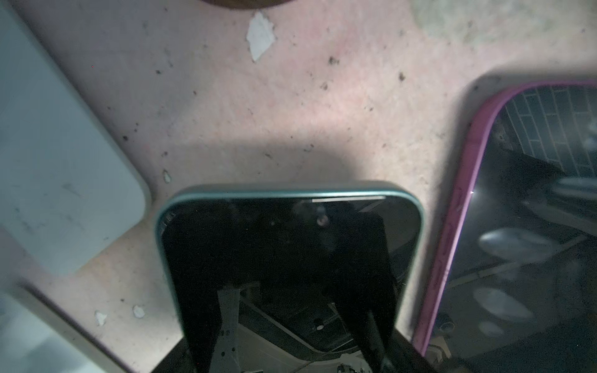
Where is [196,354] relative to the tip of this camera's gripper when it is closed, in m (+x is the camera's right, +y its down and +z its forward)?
(-0.030, -0.005, -0.029)

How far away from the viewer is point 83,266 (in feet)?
0.310

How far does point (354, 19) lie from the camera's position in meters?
0.062

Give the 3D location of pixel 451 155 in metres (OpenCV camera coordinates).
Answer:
(0.054, -0.014, 0.071)

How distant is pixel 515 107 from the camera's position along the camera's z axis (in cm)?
6.2

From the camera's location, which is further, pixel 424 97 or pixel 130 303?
pixel 130 303

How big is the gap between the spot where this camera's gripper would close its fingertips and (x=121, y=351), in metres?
0.093

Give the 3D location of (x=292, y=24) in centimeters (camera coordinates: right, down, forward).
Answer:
(0.0, -5.0, 6.4)

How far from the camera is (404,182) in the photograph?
0.074 m

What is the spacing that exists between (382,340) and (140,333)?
0.370 ft

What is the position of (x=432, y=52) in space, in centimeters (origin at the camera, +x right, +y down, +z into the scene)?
(4.3, -4.2, 6.3)

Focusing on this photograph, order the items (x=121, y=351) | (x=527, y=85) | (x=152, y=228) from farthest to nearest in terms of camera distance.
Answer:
(x=121, y=351), (x=152, y=228), (x=527, y=85)

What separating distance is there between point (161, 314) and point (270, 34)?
0.389ft

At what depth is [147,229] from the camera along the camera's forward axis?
0.286 feet

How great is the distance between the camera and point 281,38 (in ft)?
0.213

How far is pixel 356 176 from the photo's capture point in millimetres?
75

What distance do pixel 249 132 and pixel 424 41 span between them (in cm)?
6.0

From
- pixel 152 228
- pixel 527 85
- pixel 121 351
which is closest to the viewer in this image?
pixel 527 85

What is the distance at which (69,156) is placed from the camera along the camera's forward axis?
3.03 inches

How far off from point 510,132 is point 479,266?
0.042 metres

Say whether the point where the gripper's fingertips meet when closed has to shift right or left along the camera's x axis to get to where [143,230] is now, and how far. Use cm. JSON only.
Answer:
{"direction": "left", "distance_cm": 6.2}

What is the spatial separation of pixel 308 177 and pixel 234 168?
0.090 ft

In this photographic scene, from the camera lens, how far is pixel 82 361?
0.359 ft

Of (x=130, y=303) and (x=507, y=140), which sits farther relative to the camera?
(x=130, y=303)

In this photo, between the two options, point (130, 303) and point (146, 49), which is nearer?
point (146, 49)

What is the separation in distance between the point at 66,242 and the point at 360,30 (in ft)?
0.436

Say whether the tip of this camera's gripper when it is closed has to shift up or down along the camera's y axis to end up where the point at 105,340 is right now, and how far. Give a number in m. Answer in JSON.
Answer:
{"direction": "down", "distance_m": 0.018}
